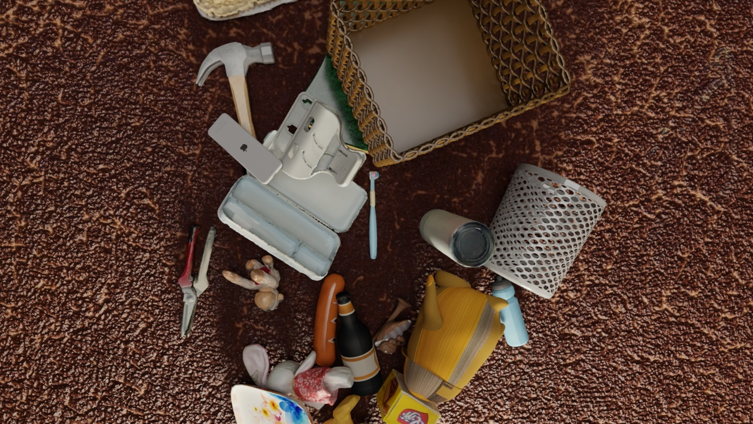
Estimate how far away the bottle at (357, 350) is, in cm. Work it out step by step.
Edge pixels: (339, 292), (369, 395)
Actual span parallel to the image plane: about 18.4 cm
Span in the image = sqrt((369 - 339)^2 + (395 - 292)^2) = 107 px
Focal length: about 540 px
Distance from the camera = focal length * actual span / span in the image = 540 * 18.4 / 107 = 92.9 cm
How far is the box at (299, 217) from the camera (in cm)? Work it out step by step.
Edge pixels: (234, 183), (340, 245)
Actual span parallel to the image plane: about 20.4 cm
Span in the image = sqrt((340 - 234)^2 + (245 - 183)^2) = 123 px
Distance from the camera = focal length * actual span / span in the image = 540 * 20.4 / 123 = 89.6 cm
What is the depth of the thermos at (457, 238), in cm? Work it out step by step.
Edge pixels: (421, 219), (492, 254)
Actual span parallel to the image plane: about 12.7 cm
Span in the image = sqrt((492 - 421)^2 + (254 - 219)^2) = 79 px
Distance from the camera = focal length * actual span / span in the image = 540 * 12.7 / 79 = 86.8 cm
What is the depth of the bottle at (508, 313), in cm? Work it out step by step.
Edge pixels: (498, 275), (519, 346)
Actual span parallel to the image plane: about 13.3 cm
Span in the image = sqrt((519 - 498)^2 + (346 - 275)^2) = 74 px
Distance from the camera = focal length * actual span / span in the image = 540 * 13.3 / 74 = 97.1 cm
